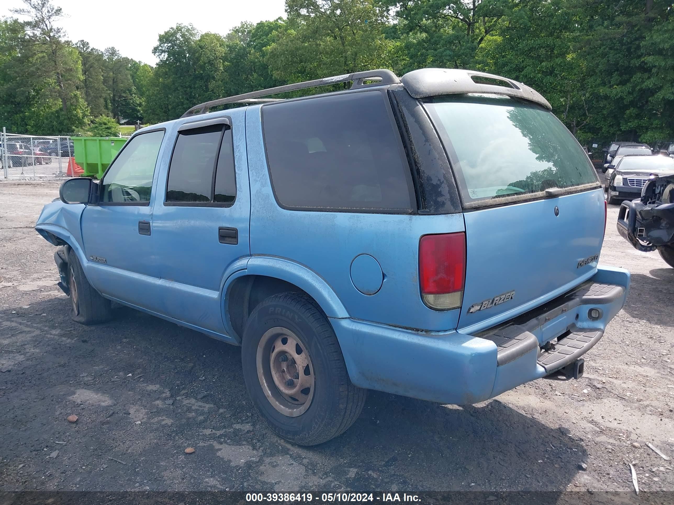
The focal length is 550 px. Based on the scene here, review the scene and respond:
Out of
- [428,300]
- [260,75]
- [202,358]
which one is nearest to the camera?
[428,300]

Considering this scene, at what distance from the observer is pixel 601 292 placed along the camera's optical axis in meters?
3.50

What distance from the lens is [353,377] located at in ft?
9.37

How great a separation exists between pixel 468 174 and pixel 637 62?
33341 mm

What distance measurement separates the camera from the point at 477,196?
270 cm

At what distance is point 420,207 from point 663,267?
6854mm

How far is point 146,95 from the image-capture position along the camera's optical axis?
251 feet

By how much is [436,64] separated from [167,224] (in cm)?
3002

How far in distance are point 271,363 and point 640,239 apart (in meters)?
5.60

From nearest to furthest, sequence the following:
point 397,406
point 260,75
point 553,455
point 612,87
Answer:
point 553,455
point 397,406
point 612,87
point 260,75

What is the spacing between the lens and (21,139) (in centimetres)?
4081

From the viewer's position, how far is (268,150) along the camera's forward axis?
3.35 metres

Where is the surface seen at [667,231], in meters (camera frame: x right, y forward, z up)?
(3.91, 6.49, 0.24)

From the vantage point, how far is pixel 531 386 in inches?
158

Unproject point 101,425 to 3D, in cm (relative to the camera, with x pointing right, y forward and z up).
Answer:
(-151, 351, -110)

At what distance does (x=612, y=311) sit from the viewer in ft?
11.3

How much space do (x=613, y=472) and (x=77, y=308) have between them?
15.9 feet

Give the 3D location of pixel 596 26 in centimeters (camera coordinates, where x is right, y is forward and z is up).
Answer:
(1514, 3200, 1322)

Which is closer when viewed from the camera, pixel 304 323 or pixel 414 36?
pixel 304 323

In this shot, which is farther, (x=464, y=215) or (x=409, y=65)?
(x=409, y=65)

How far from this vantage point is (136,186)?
4.44m

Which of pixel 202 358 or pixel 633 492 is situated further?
pixel 202 358

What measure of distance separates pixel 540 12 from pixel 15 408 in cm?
3430
